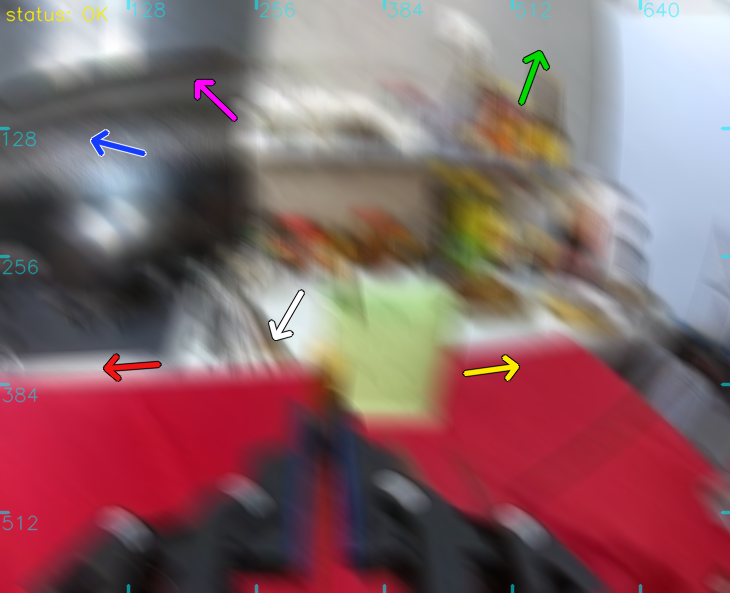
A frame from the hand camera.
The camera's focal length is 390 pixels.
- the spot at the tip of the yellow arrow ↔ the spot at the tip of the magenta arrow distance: 80.0 cm.
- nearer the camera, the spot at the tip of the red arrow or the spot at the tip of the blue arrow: The spot at the tip of the red arrow.
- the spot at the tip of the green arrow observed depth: 86.5 cm.
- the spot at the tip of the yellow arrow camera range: 56.0 cm.
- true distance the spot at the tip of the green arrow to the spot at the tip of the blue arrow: 117.0 cm.
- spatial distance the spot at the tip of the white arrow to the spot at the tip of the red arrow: 26.6 cm.
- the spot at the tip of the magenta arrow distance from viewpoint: 66.4 cm.
